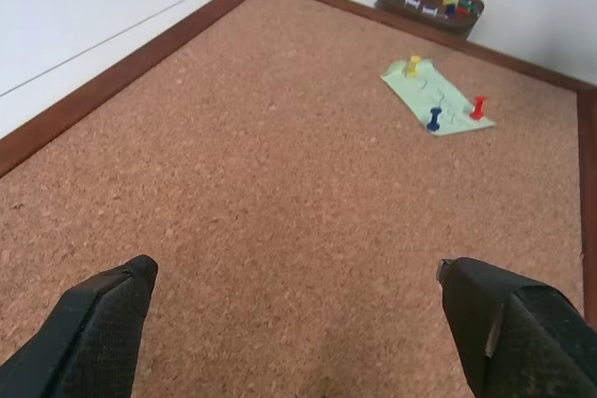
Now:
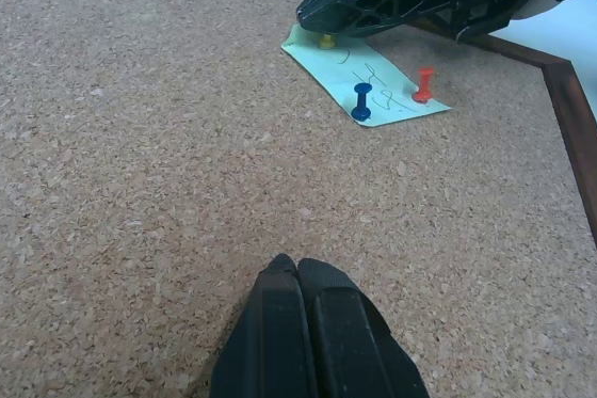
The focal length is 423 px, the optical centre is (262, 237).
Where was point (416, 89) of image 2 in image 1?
[472, 109]
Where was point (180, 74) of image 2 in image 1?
[318, 96]
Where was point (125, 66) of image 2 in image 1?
[285, 91]
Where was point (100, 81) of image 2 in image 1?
[273, 101]
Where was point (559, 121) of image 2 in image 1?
[579, 135]
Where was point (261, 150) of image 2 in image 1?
[371, 148]
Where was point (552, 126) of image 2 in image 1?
[572, 139]
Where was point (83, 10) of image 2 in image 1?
[252, 50]
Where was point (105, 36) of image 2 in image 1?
[269, 69]
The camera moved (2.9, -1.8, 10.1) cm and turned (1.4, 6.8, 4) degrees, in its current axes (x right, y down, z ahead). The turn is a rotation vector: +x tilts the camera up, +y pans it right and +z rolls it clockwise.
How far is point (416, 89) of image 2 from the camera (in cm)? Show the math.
In image 1: (472, 109)
Lens distortion: small
Without the rotation = (472, 109) rotated by (-1.4, -6.8, -4) degrees = (403, 114)
Disparity in y = 114 − 89 = 25 px
Pixels from centre = 114 − 237 = -123 px
Depth = (focal length × move down − pixels from centre × move ahead) ÷ disparity = (423 × (-1.8) − (-123) × 10.1) ÷ 25 = (-761.4 − (-1242.3)) ÷ 25 = 480.9 ÷ 25 = 19.2 cm
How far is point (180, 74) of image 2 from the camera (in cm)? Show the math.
In image 1: (318, 96)
Lens distortion: small
Without the rotation = (318, 96) rotated by (-1.4, -6.8, -4) degrees = (258, 107)
Disparity in x = 258 − 180 = 78 px
Pixels from centre = 258 − 262 = -4 px
Depth = (focal length × move right − pixels from centre × move ahead) ÷ disparity = (423 × 2.9 − (-4) × 10.1) ÷ 78 = (1226.7 − (-40.4)) ÷ 78 = 1267.1 ÷ 78 = 16.2 cm
